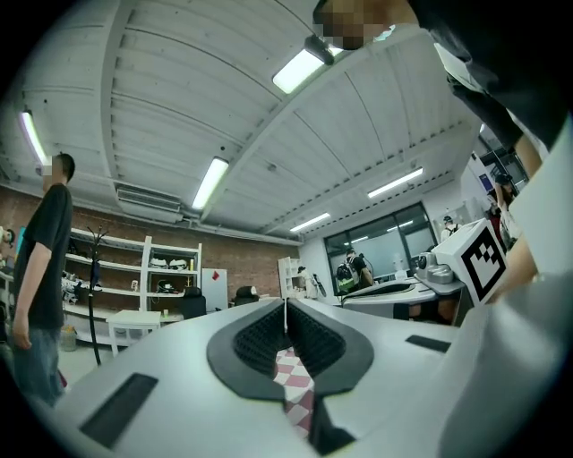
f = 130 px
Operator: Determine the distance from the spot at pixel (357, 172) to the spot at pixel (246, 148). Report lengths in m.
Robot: 2.060 metres
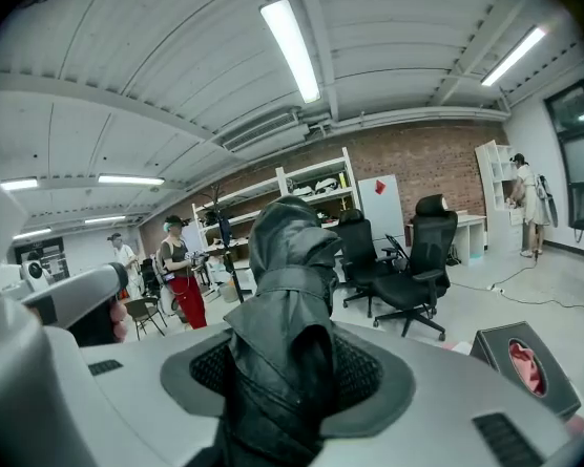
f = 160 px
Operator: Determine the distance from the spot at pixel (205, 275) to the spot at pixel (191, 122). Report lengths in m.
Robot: 3.507 metres
